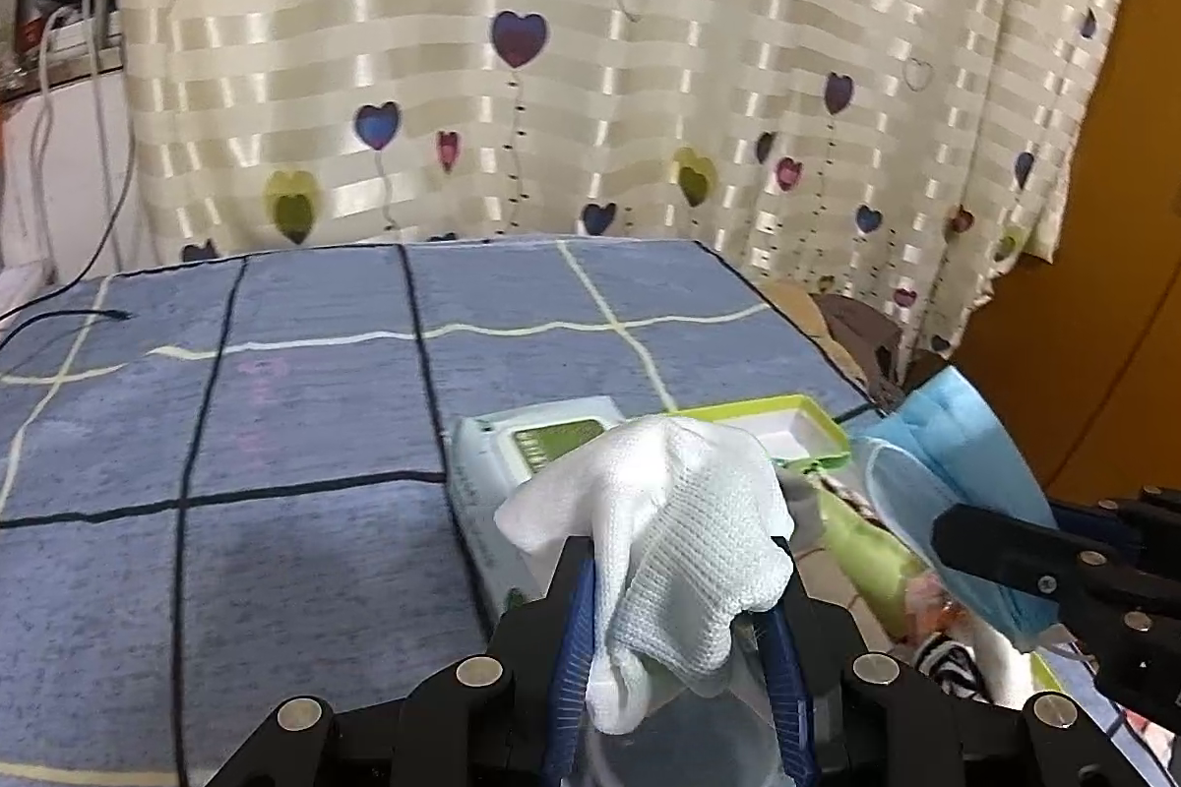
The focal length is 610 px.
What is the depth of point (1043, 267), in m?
0.918
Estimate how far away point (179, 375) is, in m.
0.333
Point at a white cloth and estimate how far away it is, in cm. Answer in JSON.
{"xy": [681, 507], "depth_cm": 11.3}
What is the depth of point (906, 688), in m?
0.073
